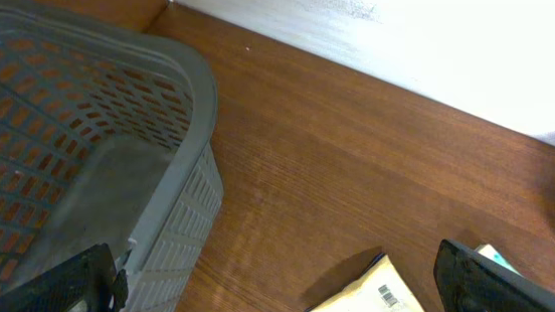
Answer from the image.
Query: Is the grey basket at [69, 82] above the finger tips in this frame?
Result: yes
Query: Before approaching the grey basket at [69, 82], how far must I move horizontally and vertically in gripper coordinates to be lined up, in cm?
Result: 26.2 cm to the left and 3.6 cm down
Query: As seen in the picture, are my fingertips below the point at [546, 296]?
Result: no
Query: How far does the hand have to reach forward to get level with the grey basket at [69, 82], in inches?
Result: 13.0 in
